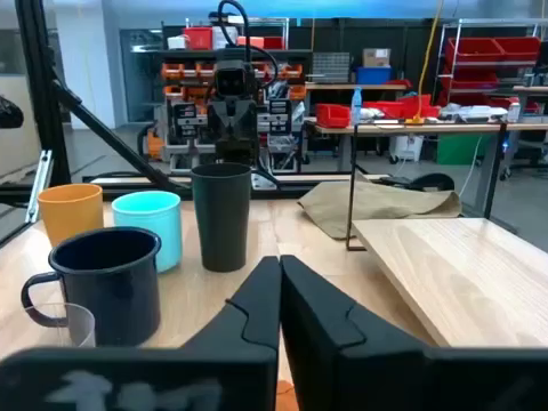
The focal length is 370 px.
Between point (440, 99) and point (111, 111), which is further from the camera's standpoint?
point (111, 111)

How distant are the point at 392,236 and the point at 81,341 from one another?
375 mm

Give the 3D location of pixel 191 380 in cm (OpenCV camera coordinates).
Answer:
(-0.8, 1.7, 3.4)

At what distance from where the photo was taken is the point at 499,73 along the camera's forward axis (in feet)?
13.591

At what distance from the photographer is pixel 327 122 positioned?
2292 millimetres

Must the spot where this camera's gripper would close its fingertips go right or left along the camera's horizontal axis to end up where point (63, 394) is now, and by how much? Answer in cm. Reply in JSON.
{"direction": "left", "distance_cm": 2.1}

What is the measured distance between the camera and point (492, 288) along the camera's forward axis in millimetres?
372

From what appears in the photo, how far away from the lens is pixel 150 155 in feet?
15.429

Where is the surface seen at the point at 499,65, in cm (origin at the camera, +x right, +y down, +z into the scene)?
(236.8, -147.8, 409.0)

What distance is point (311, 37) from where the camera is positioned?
4.263m

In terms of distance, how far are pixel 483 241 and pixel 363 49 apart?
174.07 inches

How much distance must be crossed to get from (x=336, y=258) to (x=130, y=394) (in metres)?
0.498

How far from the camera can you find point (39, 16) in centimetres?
61.0

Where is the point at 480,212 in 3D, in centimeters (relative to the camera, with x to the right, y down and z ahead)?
(158.3, 5.7, 298.4)

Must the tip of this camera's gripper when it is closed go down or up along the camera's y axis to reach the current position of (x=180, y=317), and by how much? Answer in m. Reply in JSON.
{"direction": "down", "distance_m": 0.099}

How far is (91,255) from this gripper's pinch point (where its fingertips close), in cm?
31.8

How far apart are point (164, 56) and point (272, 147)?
0.857 metres

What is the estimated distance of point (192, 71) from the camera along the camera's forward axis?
218.3cm

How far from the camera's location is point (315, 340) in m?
0.069

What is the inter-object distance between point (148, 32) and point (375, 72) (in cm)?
305.7

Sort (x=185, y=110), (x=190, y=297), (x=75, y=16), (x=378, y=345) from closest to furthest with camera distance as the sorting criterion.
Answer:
(x=378, y=345) < (x=190, y=297) < (x=185, y=110) < (x=75, y=16)

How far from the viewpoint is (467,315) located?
329 mm

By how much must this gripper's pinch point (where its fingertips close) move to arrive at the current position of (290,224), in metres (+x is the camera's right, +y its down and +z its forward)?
(0.026, 0.013, 0.525)

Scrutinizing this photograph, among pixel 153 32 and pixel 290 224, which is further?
pixel 153 32

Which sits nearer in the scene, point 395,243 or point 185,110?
point 395,243

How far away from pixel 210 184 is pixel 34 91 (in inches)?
18.19

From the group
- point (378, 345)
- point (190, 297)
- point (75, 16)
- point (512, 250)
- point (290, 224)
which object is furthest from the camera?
point (75, 16)
